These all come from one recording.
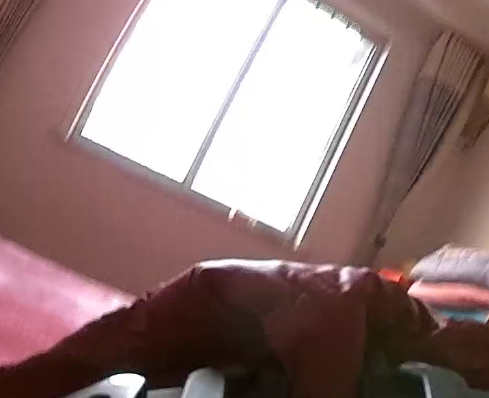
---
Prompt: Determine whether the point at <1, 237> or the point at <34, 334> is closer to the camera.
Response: the point at <34, 334>

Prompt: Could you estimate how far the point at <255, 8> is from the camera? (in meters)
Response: 2.64 m

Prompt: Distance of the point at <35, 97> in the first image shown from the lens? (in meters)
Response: 2.35 m

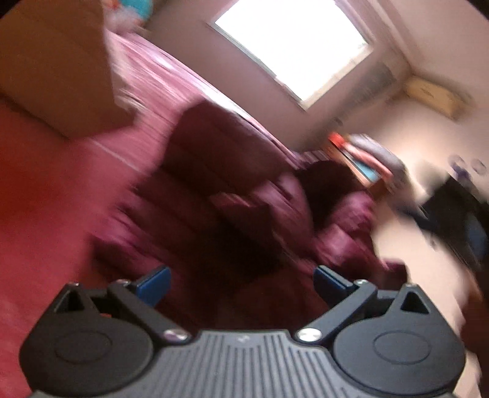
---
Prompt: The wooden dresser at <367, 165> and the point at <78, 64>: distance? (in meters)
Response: 2.04 m

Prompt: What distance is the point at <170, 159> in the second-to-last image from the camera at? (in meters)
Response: 2.58 m

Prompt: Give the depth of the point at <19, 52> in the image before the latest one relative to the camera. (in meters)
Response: 2.31 m

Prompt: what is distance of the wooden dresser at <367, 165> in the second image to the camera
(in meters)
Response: 1.75 m

